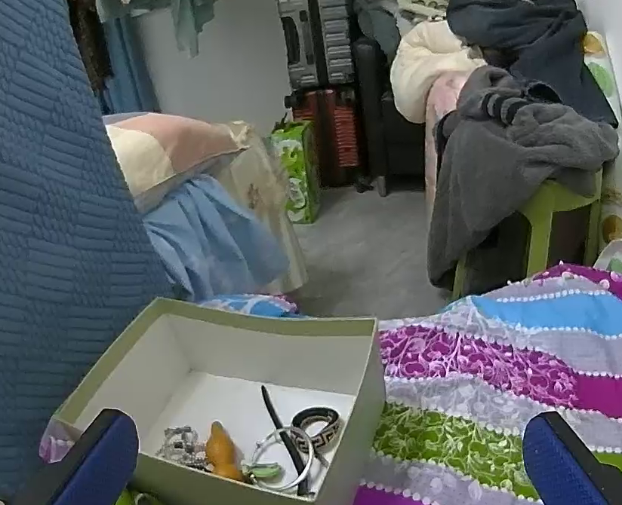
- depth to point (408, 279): 1.35 m
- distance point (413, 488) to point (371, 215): 1.42 m
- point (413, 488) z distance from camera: 0.35 m
